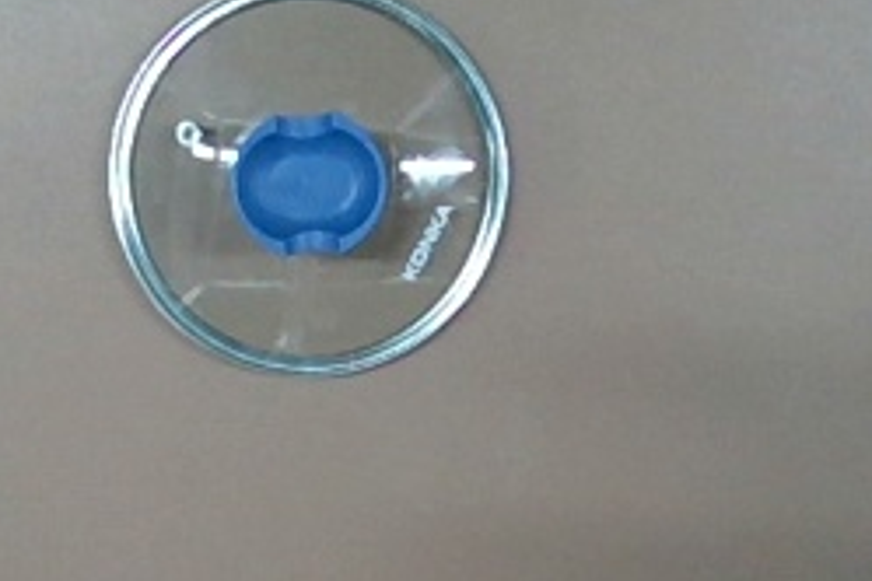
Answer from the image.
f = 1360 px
<question>For a two-finger grasp, how wide is the blue knob? Use cm.</question>
<answer>6.3 centimetres</answer>
<question>From this vantage point, how far off is the blue knob? Use cm.</question>
<answer>54.9 centimetres</answer>
